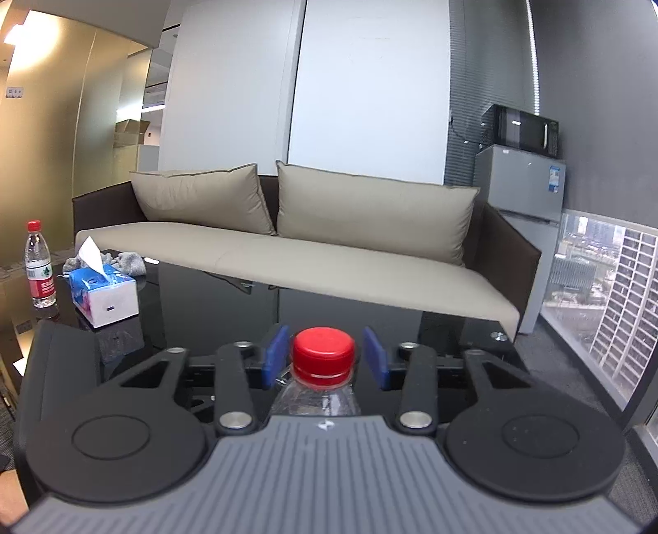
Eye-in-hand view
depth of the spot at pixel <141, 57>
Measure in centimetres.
279.6cm.

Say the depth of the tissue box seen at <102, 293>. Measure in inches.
Somewhere near 17.7in.

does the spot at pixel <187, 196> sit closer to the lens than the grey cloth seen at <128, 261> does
No

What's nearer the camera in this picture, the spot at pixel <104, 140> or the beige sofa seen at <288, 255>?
The beige sofa seen at <288, 255> is closest.

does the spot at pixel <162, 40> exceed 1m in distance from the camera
Yes

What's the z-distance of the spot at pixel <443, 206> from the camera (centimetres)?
Roughly 137.8cm.

